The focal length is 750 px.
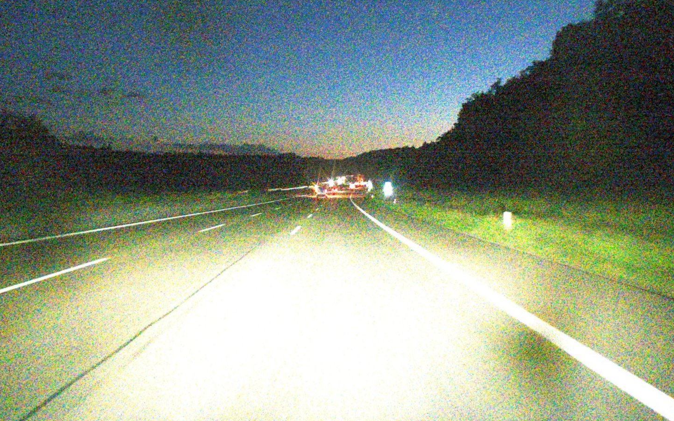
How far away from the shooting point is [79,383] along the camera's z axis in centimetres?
615

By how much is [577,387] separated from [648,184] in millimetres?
19965

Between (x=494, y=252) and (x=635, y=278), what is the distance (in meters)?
7.16

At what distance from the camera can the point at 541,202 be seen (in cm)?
3528

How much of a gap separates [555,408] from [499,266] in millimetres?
11716

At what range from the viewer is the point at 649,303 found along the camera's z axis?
1134 cm

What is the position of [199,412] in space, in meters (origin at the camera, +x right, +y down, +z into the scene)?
(-0.98, 1.38, 5.40)

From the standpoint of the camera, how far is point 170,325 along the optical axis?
882 centimetres

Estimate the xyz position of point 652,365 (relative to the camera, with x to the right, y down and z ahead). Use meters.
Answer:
(2.98, 1.39, 7.09)

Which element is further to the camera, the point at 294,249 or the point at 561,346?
the point at 294,249

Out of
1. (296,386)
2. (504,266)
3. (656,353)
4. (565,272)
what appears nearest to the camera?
(296,386)

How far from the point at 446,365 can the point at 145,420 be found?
9.51ft

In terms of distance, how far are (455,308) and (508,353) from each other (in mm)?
2938

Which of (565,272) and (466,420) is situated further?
(565,272)

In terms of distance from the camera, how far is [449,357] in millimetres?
7338

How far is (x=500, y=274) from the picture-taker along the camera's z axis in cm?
1516

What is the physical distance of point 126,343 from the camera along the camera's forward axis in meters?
7.79

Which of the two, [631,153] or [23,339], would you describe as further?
[631,153]

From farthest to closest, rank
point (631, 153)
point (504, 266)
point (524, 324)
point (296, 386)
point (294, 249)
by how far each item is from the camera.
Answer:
point (631, 153) → point (294, 249) → point (504, 266) → point (524, 324) → point (296, 386)

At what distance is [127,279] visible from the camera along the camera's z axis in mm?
13505

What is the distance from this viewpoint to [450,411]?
5.46 m

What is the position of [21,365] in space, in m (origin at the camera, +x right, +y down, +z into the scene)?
(-2.81, 1.31, 6.73)

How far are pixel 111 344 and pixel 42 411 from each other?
2.26 m
